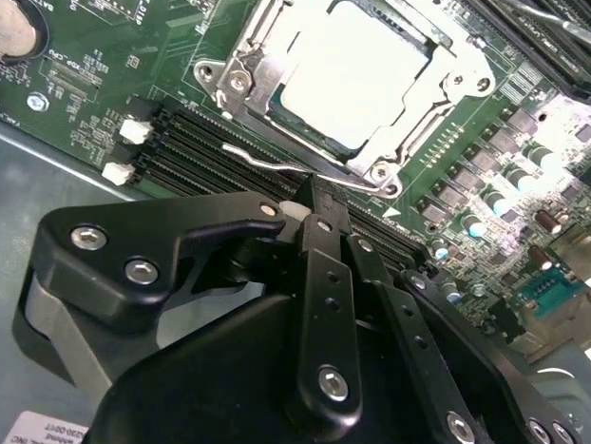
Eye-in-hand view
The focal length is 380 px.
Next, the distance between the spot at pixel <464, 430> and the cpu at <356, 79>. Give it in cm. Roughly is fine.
12
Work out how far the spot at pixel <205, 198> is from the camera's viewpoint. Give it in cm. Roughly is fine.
10
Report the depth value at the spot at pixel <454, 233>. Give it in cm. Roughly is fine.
19
